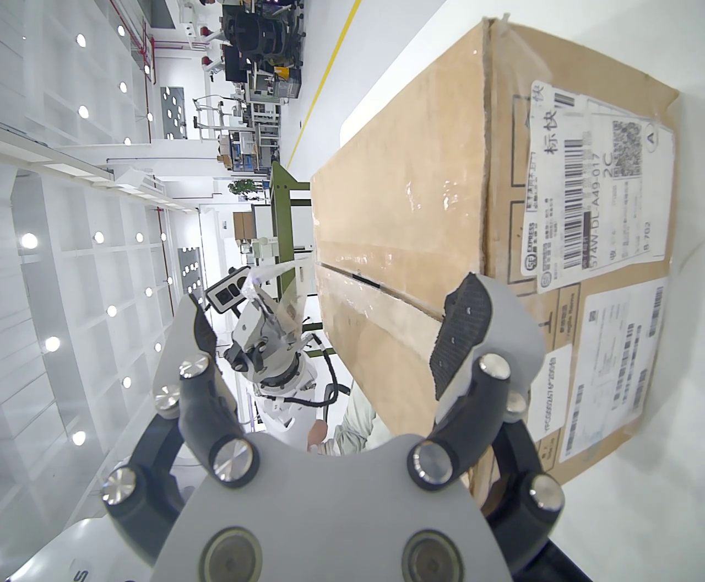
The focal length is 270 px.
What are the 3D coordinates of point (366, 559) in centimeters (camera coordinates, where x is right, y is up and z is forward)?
(0.4, -5.0, 4.3)

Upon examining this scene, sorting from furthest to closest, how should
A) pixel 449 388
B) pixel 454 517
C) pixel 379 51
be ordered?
1. pixel 379 51
2. pixel 449 388
3. pixel 454 517

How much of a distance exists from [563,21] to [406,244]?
0.230 m

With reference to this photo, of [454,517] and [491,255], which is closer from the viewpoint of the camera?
[454,517]

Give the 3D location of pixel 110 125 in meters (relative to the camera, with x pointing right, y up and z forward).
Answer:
(-4.334, 2.911, 4.611)

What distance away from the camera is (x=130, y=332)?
5.382 metres

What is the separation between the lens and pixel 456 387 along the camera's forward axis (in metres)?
0.078

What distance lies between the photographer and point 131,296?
18.219 ft

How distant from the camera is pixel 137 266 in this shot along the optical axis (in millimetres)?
5777

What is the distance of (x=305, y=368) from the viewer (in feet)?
1.177

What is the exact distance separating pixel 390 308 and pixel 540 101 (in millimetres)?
132

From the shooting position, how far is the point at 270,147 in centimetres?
544.1

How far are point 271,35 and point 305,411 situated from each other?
15.153 ft

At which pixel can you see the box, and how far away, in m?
(407, 165), 0.137 m

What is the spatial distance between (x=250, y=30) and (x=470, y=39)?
4.649 meters

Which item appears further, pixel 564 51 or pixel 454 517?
pixel 564 51

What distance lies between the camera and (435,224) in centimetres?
12.4

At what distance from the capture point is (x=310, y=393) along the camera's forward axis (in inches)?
14.12
